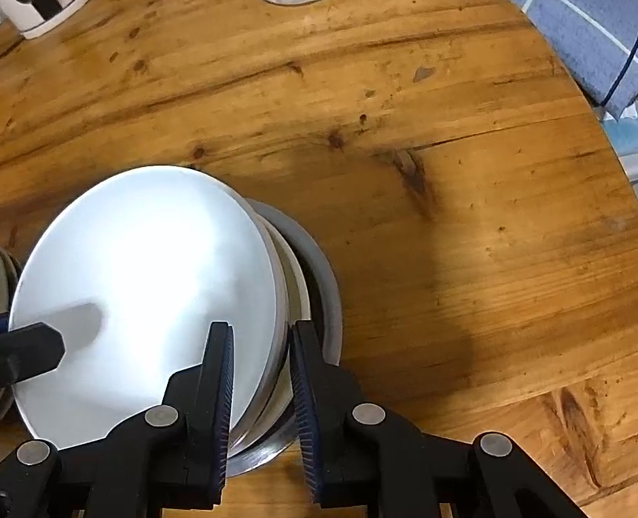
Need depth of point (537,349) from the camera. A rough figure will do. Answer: Depth: 18 cm.
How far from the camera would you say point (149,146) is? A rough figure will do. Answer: It's 27 cm away.
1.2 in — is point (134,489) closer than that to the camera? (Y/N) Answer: N
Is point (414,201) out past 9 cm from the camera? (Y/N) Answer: Y
